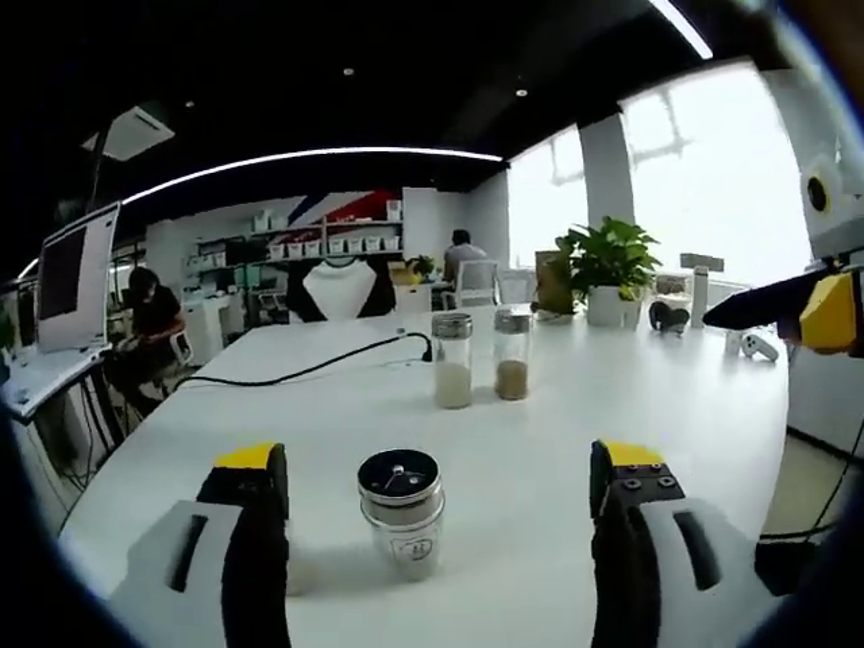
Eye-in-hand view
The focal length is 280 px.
To grab the seasoning bottle at [451, 327] from the side while staying clear of the potted plant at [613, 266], approach from its left or right side, camera's view?
left
If the camera faces along -z, as in OpenGL, which would have the smaller z coordinate, the seasoning bottle at [451, 327] or the potted plant?
the potted plant
If the lens is focused on the seasoning bottle at [451, 327], should I tell the photographer to turn the focus nearer or farther to sharpen the potted plant?
farther
If the seasoning bottle at [451, 327] were moved halfway toward the potted plant, would it then be left of the potted plant in the camera's view?
yes
